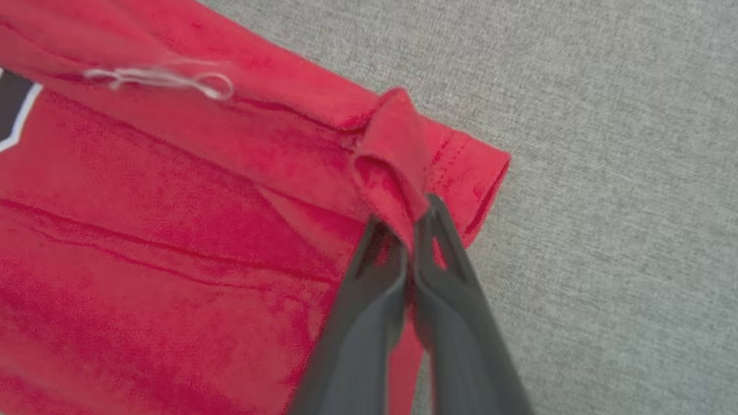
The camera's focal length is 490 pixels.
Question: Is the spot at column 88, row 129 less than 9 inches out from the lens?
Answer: Yes.

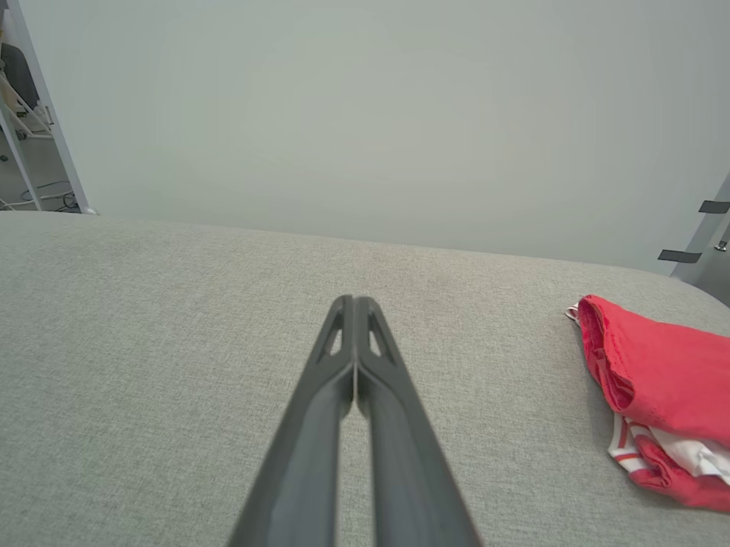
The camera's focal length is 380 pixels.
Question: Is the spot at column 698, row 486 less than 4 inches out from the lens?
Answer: No.

